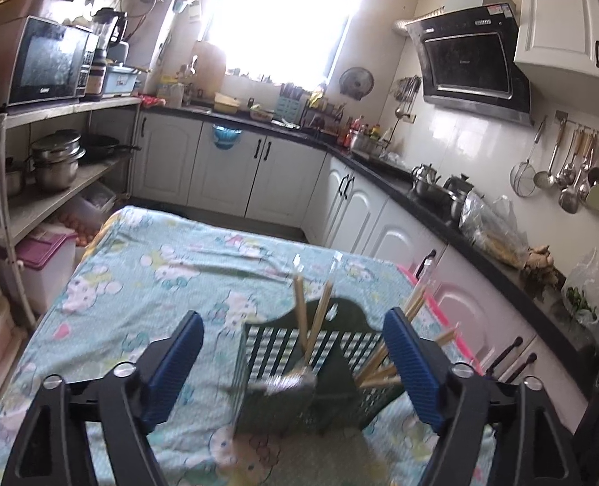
camera proximity the point at x=74, y=145 vs the point at x=504, y=289: the point at x=504, y=289
the point at x=128, y=68 depth estimate: 1.033 m
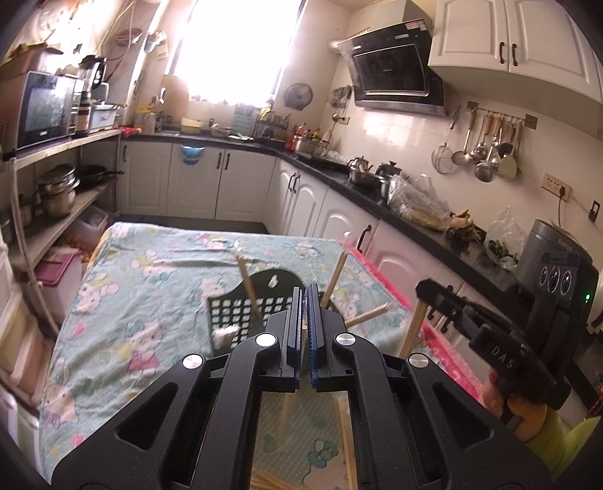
camera proximity the point at x=307, y=433 vs the point at x=219, y=108: the point at x=307, y=433
the point at x=331, y=138 depth estimate: 2.053 m
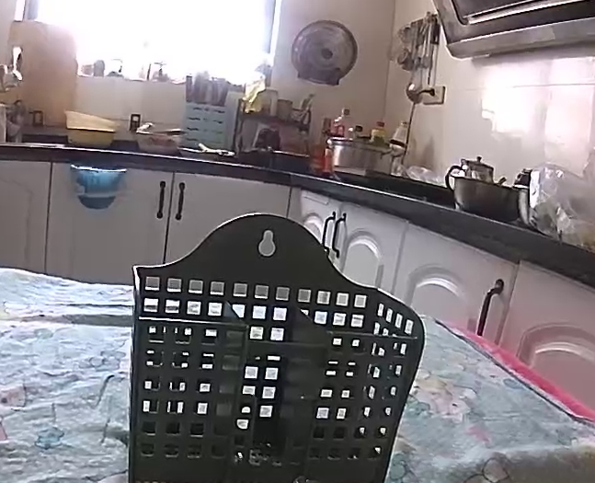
camera proximity the point at x=344, y=97 vs the point at x=417, y=189: the point at x=417, y=189
the point at x=279, y=417 depth estimate: 0.331 m
